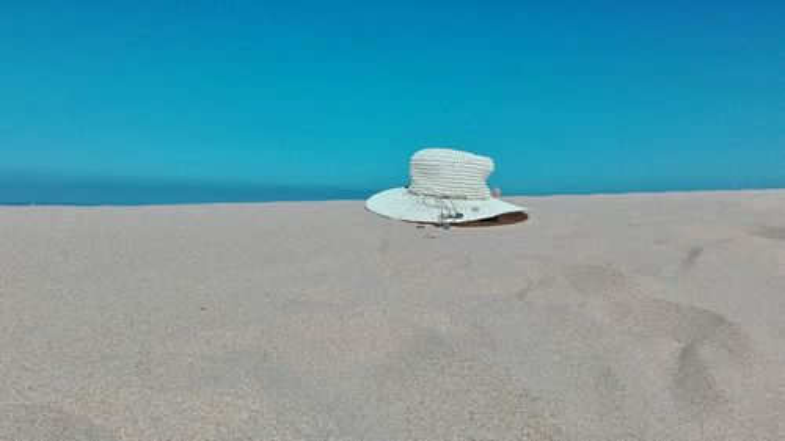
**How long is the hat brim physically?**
34 cm

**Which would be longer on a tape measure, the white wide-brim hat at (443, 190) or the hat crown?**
The white wide-brim hat

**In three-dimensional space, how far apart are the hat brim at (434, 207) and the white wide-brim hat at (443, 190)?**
7 cm

